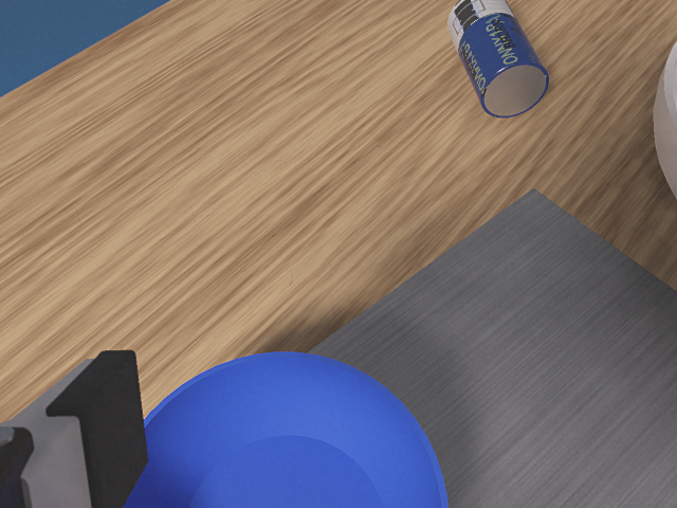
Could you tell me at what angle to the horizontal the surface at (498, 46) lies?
21°
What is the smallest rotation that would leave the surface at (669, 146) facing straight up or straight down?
83°
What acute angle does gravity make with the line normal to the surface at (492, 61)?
41°
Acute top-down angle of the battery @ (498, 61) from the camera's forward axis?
7°
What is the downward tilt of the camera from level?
53°
